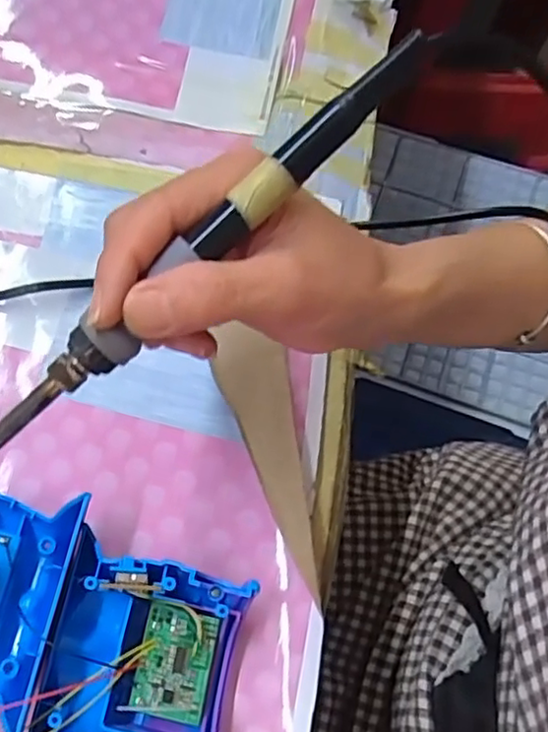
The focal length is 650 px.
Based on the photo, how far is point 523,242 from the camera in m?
0.32

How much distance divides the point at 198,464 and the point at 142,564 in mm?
67

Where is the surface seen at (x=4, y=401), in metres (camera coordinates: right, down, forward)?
(-0.136, 0.019, 0.307)

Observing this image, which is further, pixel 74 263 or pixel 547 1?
pixel 547 1

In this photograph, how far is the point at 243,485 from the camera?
0.31 metres

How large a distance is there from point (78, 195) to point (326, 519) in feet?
0.73

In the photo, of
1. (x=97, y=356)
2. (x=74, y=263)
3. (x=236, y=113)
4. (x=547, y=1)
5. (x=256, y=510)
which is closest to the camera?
(x=97, y=356)

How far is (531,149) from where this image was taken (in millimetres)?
1295

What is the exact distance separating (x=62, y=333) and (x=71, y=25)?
0.21m

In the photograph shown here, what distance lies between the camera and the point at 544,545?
0.28 m

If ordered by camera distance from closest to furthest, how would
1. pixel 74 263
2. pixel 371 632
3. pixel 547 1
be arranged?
pixel 74 263, pixel 371 632, pixel 547 1

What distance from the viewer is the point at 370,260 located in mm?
247

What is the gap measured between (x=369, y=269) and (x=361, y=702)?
0.31 m

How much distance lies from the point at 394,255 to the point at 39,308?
0.18m

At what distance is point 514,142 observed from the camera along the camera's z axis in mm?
1283

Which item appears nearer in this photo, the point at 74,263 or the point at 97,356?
the point at 97,356

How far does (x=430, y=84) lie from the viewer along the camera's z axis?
1.11 metres

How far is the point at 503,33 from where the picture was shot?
4.189ft

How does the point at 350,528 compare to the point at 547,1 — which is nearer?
the point at 350,528

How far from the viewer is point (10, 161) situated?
36.2 centimetres

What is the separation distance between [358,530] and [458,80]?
2.971 ft

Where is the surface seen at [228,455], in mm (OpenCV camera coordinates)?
(-24, 45, 317)

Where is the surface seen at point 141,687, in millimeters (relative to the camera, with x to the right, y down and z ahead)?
(-56, 133, 254)
